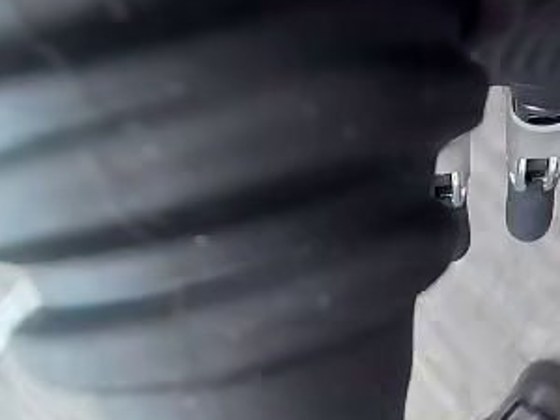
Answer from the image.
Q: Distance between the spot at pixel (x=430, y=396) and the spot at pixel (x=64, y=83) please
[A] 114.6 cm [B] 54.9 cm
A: [B] 54.9 cm
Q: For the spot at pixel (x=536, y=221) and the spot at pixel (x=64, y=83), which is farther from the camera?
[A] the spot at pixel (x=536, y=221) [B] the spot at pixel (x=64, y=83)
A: [A] the spot at pixel (x=536, y=221)
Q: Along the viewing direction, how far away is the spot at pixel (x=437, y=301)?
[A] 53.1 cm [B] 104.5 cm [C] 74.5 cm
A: [A] 53.1 cm
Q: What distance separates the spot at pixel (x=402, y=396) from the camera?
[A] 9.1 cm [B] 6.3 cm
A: [B] 6.3 cm
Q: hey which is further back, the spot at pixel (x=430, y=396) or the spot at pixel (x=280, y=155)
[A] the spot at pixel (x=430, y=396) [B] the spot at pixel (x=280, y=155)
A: [A] the spot at pixel (x=430, y=396)
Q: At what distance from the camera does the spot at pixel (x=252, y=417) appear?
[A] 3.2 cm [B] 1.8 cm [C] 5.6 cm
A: [C] 5.6 cm
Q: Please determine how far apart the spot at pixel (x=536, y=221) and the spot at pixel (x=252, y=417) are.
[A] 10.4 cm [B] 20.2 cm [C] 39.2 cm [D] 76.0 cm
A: [B] 20.2 cm
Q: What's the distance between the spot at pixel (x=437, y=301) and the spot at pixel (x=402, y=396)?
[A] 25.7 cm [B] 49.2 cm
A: [B] 49.2 cm
